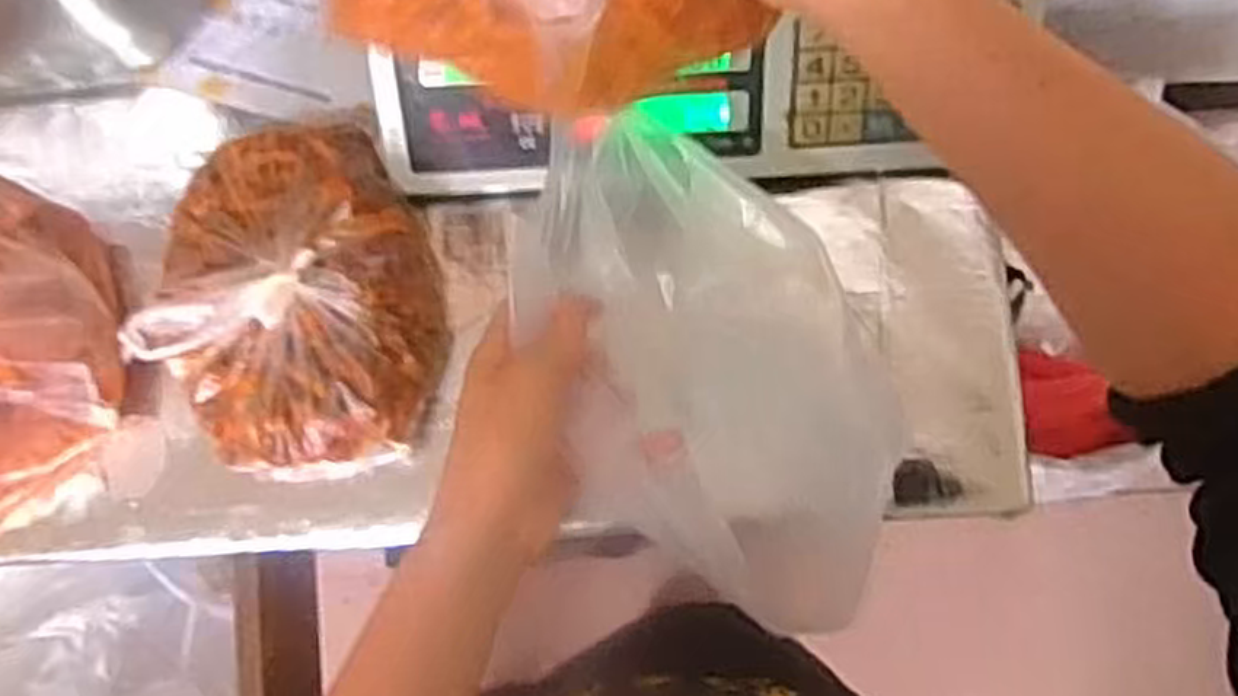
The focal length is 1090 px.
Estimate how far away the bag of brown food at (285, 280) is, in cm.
54.3
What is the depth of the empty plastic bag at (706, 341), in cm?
46.7
